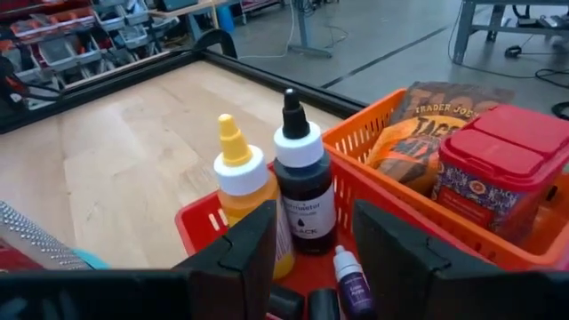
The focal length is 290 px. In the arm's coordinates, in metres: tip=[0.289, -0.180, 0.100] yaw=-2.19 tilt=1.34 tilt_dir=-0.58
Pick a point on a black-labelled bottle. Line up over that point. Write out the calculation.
Black-labelled bottle: at (303, 170)
Going straight down, the gripper lands: below the picture
Error right in the picture ≈ -0.004 m
Error up in the picture ≈ 0.049 m
Picture right, in the arm's axes = (cos(yaw), sin(yaw)) = (cos(-2.19), sin(-2.19)) = (-0.580, -0.814)
Picture up, in the arm's axes = (-sin(yaw), cos(yaw)) = (0.814, -0.580)
Move = error right · picture right + error up · picture up = -0.004 · (-0.580, -0.814) + 0.049 · (0.814, -0.580) = (0.042, -0.025) m
Goal = tip + move = (0.289, -0.180) + (0.042, -0.025) = (0.331, -0.205) m
Length of the move = √(0.042² + (-0.025)²) = 0.049 m
Already lined up (within 0.02 m)? 0.049 ≥ 0.02, so no
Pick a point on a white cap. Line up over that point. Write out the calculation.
White cap: at (299, 151)
Going straight down, the gripper lands: below the picture
Error right in the picture ≈ -0.004 m
Error up in the picture ≈ 0.049 m
Picture right, in the arm's axes = (cos(yaw), sin(yaw)) = (cos(-2.19), sin(-2.19)) = (-0.580, -0.814)
Picture up, in the arm's axes = (-sin(yaw), cos(yaw)) = (0.814, -0.580)
Move = error right · picture right + error up · picture up = -0.004 · (-0.580, -0.814) + 0.049 · (0.814, -0.580) = (0.042, -0.025) m
Goal = tip + move = (0.289, -0.180) + (0.042, -0.025) = (0.331, -0.205) m
Length of the move = √(0.042² + (-0.025)²) = 0.049 m
Already lined up (within 0.02 m)? 0.049 ≥ 0.02, so no
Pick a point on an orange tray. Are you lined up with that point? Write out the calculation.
Orange tray: at (540, 243)
Going straight down, the gripper lands: below the picture
Error right in the picture ≈ 0.137 m
Error up in the picture ≈ 0.041 m
Picture right, in the arm's axes = (cos(yaw), sin(yaw)) = (cos(-2.19), sin(-2.19)) = (-0.580, -0.814)
Picture up, in the arm's axes = (-sin(yaw), cos(yaw)) = (0.814, -0.580)
Move = error right · picture right + error up · picture up = 0.137 · (-0.580, -0.814) + 0.041 · (0.814, -0.580) = (-0.046, -0.135) m
Goal = tip + move = (0.289, -0.180) + (-0.046, -0.135) = (0.243, -0.315) m
Length of the move = √((-0.046)² + (-0.135)²) = 0.143 m
Lined up (within 0.02 m)? 0.143 ≥ 0.02, so no
